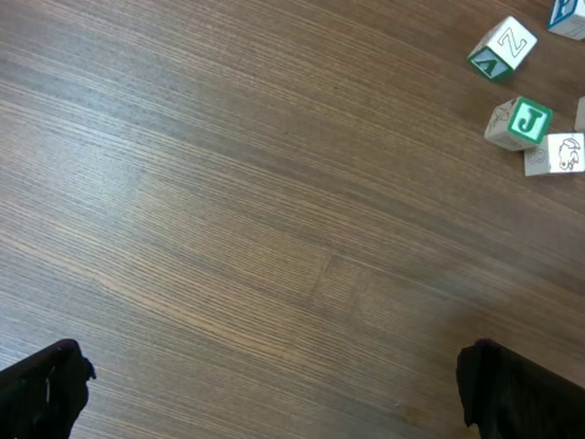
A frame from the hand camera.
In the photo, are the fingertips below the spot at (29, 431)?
no
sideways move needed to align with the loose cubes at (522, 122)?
right by 0.190 m
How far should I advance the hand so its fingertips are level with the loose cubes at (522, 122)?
0.238 m
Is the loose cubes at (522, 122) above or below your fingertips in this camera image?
above
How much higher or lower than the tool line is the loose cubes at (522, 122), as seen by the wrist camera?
up by 0.006 m
